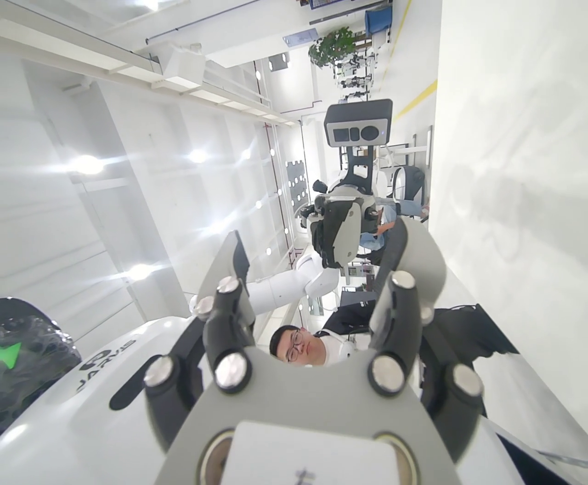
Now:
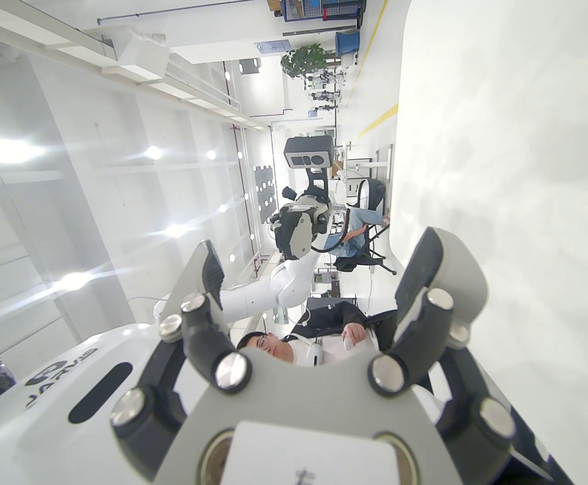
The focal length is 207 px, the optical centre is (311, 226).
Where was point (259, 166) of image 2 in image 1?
[291, 162]
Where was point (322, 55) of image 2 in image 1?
[351, 38]
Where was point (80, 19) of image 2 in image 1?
[132, 42]
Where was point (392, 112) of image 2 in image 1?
[430, 90]
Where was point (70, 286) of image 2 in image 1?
[138, 276]
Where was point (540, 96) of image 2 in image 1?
out of view
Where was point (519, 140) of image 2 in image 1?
out of view
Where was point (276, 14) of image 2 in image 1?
[302, 3]
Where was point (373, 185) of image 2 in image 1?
[410, 172]
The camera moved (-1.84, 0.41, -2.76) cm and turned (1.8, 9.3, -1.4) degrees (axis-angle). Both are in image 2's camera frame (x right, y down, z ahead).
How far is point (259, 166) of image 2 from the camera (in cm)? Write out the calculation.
Match in image 1: (291, 162)
Lens distortion: small
With the camera's turn undone = (291, 162) rotated by (-1.8, -9.3, 1.4) degrees = (258, 166)
Parallax in x = 258 - 259 = -1 px, too small to triangulate
Depth ≈ 724.7 cm
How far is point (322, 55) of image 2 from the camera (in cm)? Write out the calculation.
Match in image 1: (351, 38)
Lens distortion: small
With the camera's turn undone = (351, 38) rotated by (-1.8, -9.3, 1.4) degrees = (321, 54)
Parallax in x = 321 - 322 = -1 px, too small to triangulate
Depth ≈ 439.1 cm
